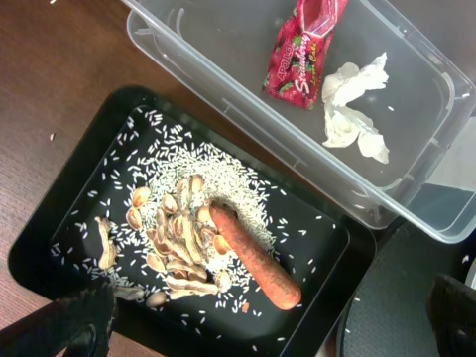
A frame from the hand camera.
Q1. Homework: in the wrist camera image, how far above or below the gripper axis is the red snack wrapper at <298, 55>?
A1. 4.5 centimeters up.

Q2. How far is it, along the gripper's heading, from the fingertips to the red snack wrapper at <298, 55>?
A2. 24.6 centimeters.

Q3. Which way is the red snack wrapper at <298, 55> from the gripper, left or right?
A3. Right.

